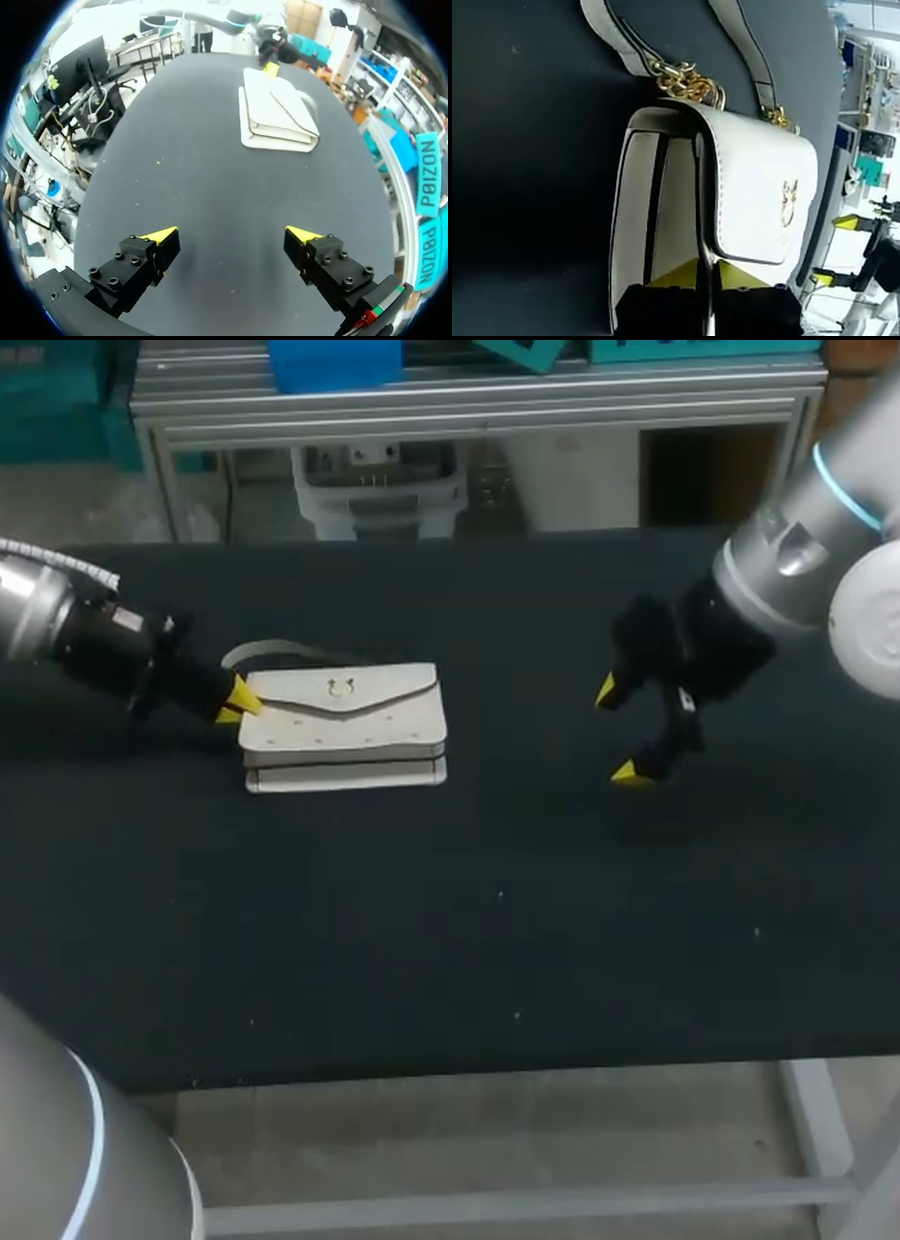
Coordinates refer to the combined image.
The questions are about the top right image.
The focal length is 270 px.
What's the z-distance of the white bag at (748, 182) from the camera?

Approximately 0.129 m.

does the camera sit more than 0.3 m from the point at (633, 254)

Nope.

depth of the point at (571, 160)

Approximately 0.109 m.

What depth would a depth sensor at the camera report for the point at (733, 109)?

Approximately 0.204 m.

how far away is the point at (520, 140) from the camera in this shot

Approximately 0.090 m.

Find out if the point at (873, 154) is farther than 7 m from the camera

Nope.

